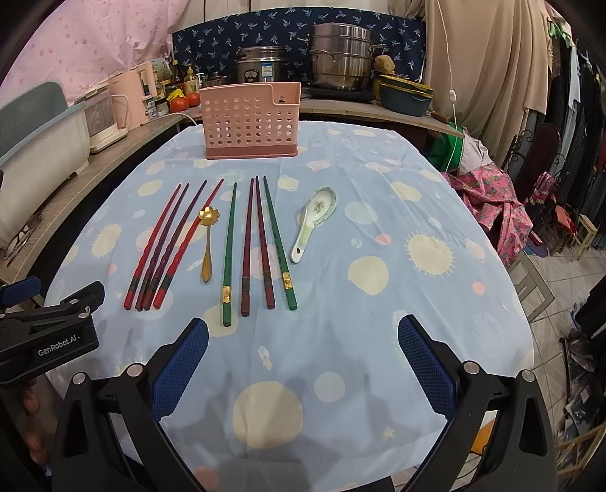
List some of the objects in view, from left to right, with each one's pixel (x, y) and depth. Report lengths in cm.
1. red chopstick: [127, 304]; 19.3 cm
2. red chopstick: [149, 272]; 22.3 cm
3. red chopstick: [150, 293]; 20.4 cm
4. red chopstick: [161, 293]; 20.6 cm
5. red tomato: [178, 104]; 74.0 cm
6. red tomato: [193, 98]; 81.5 cm
7. gold spoon: [209, 216]; 28.2 cm
8. green chopstick: [226, 307]; 20.0 cm
9. red chopstick: [245, 302]; 20.5 cm
10. pink plastic basket: [253, 120]; 36.8 cm
11. silver rice cooker: [256, 64]; 76.7 cm
12. red chopstick: [267, 282]; 22.3 cm
13. green chopstick: [291, 300]; 21.0 cm
14. white ceramic spoon: [322, 203]; 31.0 cm

